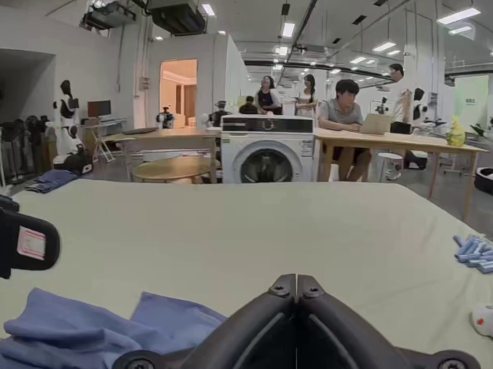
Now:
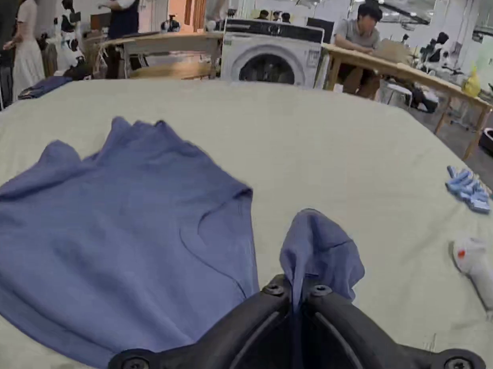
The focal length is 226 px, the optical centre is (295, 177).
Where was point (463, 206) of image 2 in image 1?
[475, 272]
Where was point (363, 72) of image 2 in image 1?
[355, 150]
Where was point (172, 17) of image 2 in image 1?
[165, 109]
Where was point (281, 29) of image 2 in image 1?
[274, 124]
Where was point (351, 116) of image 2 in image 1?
[357, 208]
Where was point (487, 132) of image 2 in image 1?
[480, 172]
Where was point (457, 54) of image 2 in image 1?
[435, 104]
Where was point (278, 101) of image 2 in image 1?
[288, 205]
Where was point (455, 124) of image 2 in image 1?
[448, 174]
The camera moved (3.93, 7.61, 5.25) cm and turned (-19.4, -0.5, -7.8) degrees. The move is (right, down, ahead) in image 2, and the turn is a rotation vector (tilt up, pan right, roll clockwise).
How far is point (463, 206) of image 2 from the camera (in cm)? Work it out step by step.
Same point in image 1: (475, 272)
Lens distortion: too large to triangulate
Depth ≈ 40.2 cm
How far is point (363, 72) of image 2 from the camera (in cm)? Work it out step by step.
Same point in image 1: (355, 150)
Lens distortion: too large to triangulate
Depth ≈ 185.8 cm
